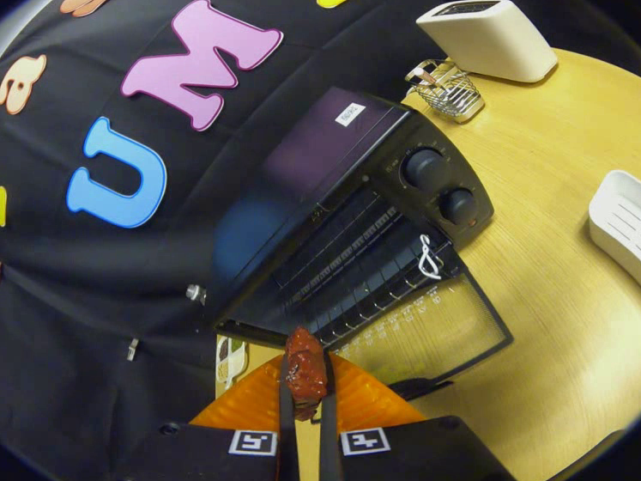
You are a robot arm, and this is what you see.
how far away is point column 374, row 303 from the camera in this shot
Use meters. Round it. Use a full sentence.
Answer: The distance from the camera to point column 374, row 303 is 0.32 m.
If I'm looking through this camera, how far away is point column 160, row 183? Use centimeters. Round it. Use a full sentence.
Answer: Looking through the camera, point column 160, row 183 is about 68 cm away.
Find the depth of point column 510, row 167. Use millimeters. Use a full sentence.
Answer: Relative to the camera, point column 510, row 167 sits at a depth of 286 mm.
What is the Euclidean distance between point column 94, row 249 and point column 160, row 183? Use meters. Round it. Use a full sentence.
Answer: Point column 160, row 183 lies at a distance from point column 94, row 249 of about 0.36 m.
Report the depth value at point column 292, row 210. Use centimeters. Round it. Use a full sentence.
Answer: Point column 292, row 210 appears at a camera distance of 24 cm.
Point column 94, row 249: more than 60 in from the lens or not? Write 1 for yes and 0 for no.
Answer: 0
